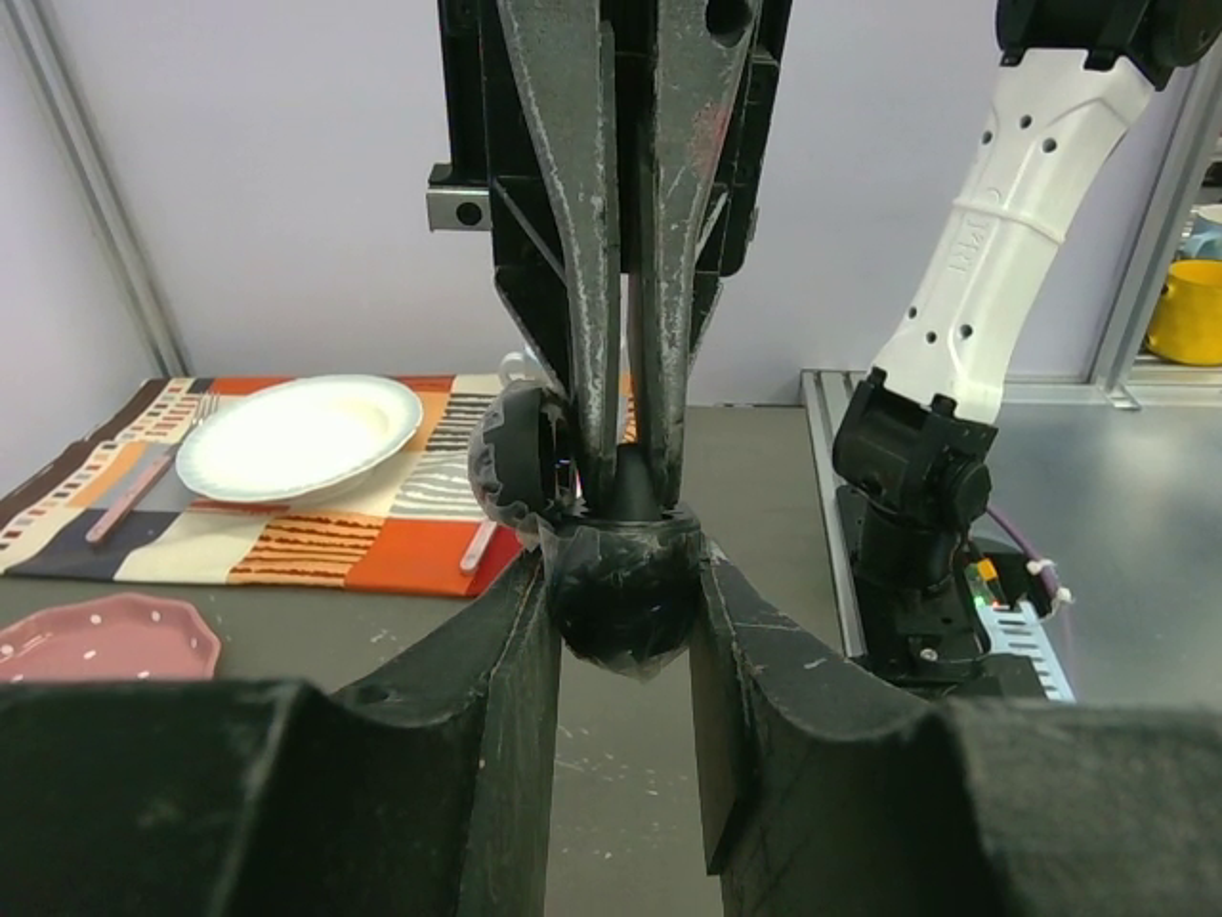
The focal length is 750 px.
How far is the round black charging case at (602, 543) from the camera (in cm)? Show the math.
Physical size ≈ 4.9 cm
Edges: (493, 401), (683, 648)
Apparent size = √((683 - 493)² + (648 - 401)²) = 312 px
Distance from the camera = focal length · physical size / apparent size = 750 · 4.9 / 312 = 11.8 cm
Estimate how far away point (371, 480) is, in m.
0.651
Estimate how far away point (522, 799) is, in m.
0.086
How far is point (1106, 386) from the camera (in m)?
0.742
